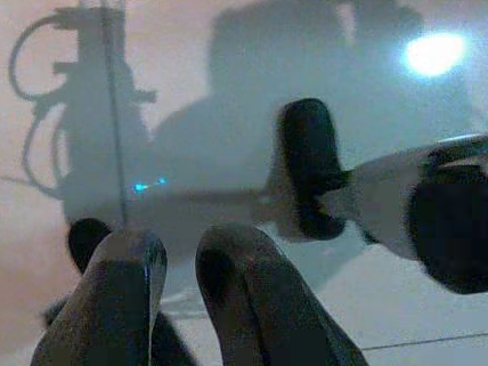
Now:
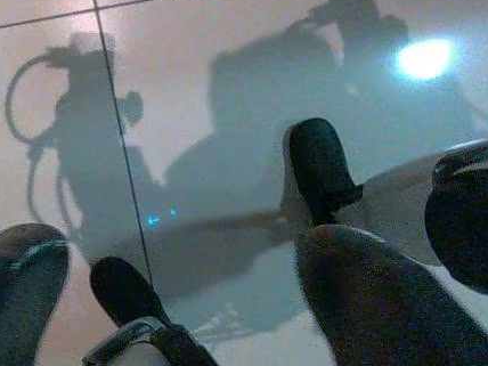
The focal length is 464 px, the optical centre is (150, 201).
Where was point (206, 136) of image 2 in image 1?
[201, 103]
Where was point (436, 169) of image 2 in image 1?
[425, 161]
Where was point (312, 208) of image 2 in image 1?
[298, 189]
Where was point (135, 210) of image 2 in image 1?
[118, 172]
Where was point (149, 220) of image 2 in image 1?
[137, 186]
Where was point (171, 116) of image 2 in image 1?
[166, 80]
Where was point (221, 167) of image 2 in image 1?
[212, 138]
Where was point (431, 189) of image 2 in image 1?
[417, 182]
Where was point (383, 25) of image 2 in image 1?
[399, 11]
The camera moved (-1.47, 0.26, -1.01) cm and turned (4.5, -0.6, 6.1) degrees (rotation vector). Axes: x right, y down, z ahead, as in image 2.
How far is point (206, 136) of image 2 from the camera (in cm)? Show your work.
In image 1: (201, 103)
Lens distortion: small
With the camera's turn undone = (201, 103) rotated by (-4.5, 0.6, -6.1) degrees = (197, 135)
Disparity in x = 197 - 206 = -9 px, too small to triangulate
Estimated depth ~ 62.8 cm
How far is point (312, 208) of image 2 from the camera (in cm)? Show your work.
In image 1: (298, 189)
Lens distortion: small
With the camera's turn undone = (298, 189) rotated by (-4.5, 0.6, -6.1) degrees = (303, 209)
Disparity in x = 303 - 312 = -9 px, too small to triangulate
Estimated depth ~ 63.0 cm
